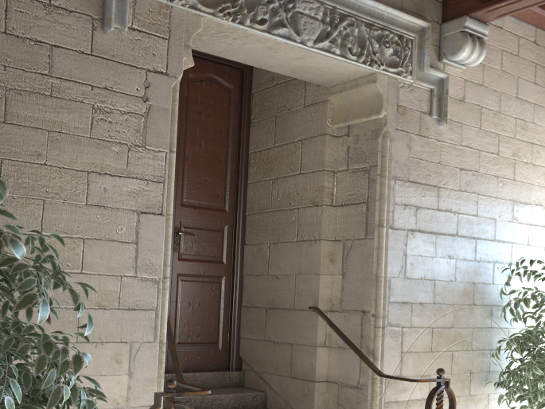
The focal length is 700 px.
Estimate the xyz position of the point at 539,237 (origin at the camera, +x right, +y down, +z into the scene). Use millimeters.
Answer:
(1776, 221, 4706)

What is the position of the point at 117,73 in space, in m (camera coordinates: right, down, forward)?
(-0.64, -0.53, 2.93)

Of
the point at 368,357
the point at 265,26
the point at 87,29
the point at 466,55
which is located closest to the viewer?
the point at 87,29

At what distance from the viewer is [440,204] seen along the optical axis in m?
4.11

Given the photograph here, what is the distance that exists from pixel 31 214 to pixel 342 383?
2.05 metres

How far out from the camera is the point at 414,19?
4007 mm

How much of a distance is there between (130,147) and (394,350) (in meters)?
1.84

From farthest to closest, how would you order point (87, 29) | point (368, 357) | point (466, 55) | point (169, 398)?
point (466, 55) → point (368, 357) → point (87, 29) → point (169, 398)

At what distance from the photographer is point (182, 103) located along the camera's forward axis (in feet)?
14.8

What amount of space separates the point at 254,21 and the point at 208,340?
208cm

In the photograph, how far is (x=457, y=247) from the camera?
418 centimetres

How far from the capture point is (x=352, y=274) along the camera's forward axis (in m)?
3.95

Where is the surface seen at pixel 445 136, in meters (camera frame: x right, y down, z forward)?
(1.01, -0.39, 4.18)

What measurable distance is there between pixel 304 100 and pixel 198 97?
711 millimetres

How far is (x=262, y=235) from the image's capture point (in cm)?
452

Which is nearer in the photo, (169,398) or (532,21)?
(169,398)

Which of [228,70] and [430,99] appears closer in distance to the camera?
[430,99]

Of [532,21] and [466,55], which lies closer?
[466,55]

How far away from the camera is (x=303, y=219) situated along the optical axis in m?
4.21

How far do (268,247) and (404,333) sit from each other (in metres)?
1.06

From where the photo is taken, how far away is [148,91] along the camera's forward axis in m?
3.02

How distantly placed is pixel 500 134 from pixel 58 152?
2.87 m

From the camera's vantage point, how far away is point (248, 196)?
4.70m
